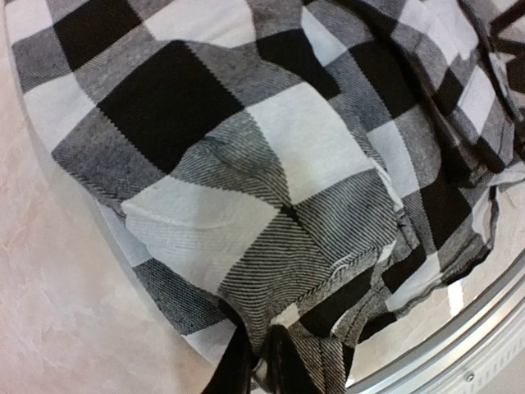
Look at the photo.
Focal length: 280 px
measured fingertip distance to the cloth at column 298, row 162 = 6.4 cm.
